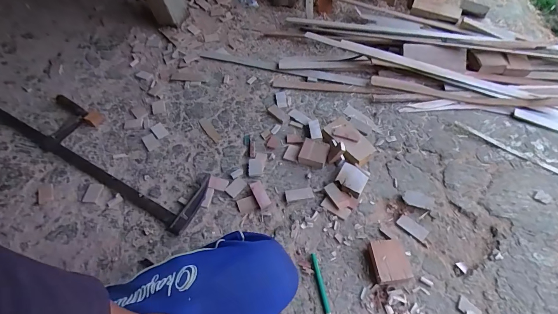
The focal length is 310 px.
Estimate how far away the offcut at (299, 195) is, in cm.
81.2
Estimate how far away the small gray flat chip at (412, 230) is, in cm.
76.5
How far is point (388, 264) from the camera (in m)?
0.672
